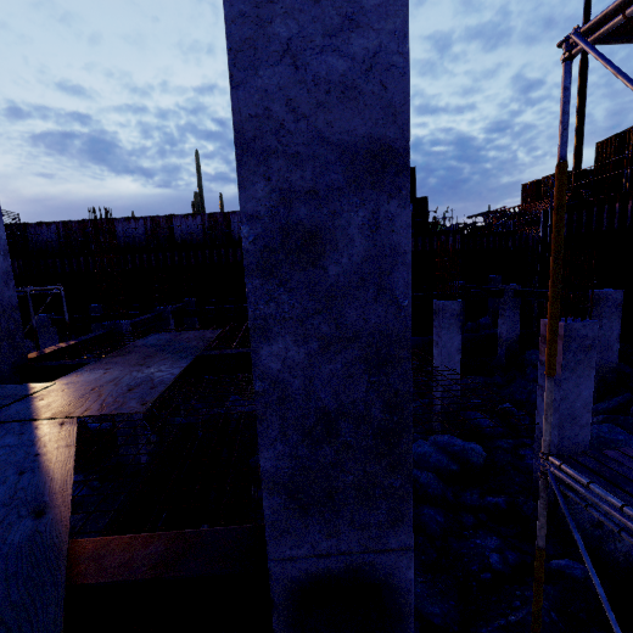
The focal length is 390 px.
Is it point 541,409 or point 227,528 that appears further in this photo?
point 541,409

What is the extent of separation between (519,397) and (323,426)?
15119 mm

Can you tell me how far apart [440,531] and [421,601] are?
1.83 meters

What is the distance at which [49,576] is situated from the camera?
63.5 inches

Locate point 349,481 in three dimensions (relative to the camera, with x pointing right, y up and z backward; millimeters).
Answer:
(131, -661, -1527)

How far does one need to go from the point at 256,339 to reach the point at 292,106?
804 millimetres

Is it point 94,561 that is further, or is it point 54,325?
point 54,325

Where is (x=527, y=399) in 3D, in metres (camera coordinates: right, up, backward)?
(7.54, -3.05, -14.35)

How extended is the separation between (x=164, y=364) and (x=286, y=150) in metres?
5.01

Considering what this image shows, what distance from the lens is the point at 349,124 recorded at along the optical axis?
138 centimetres

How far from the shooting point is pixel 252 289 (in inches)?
55.3

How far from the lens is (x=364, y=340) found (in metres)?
1.47

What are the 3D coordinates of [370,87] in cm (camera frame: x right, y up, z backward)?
(18, 77, -138)

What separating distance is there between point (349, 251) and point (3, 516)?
2445mm

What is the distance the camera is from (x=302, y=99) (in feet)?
4.44

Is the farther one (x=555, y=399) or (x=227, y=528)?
(x=555, y=399)

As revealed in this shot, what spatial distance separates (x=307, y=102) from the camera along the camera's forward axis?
136cm

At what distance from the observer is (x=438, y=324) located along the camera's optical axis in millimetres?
12185

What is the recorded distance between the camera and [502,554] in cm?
670

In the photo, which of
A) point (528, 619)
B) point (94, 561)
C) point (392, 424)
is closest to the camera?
point (392, 424)

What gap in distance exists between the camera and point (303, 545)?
1.54m

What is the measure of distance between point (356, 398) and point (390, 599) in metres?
0.91

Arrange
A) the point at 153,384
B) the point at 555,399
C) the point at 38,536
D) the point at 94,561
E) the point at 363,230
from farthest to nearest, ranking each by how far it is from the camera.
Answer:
the point at 555,399 > the point at 153,384 > the point at 38,536 > the point at 94,561 > the point at 363,230
